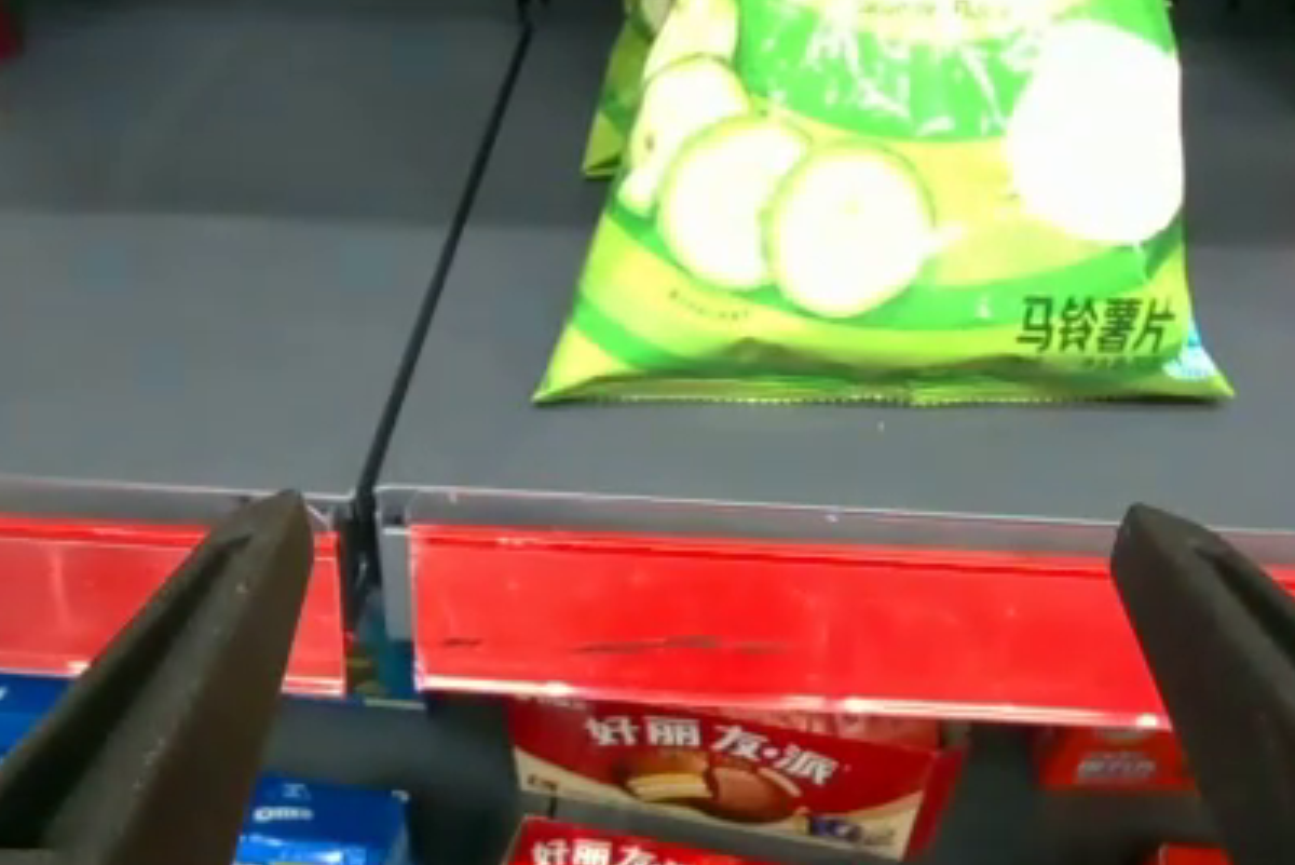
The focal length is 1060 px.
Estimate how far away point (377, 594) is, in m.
0.27
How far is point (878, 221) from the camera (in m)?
0.24
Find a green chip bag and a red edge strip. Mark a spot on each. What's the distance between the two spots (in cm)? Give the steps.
Green chip bag: pixel (891, 228), depth ≈ 24.4 cm
Red edge strip: pixel (639, 617), depth ≈ 25.3 cm
Gap in the image plane ≈ 10.7 cm
Depth gap = 25.3 - 24.4 = 0.9 cm
Straight-line distance = sqrt(gap in the image plane^2 + depth gap^2) = sqrt(10.7^2 + 0.9^2) = 10.7 cm
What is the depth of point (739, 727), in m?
0.58
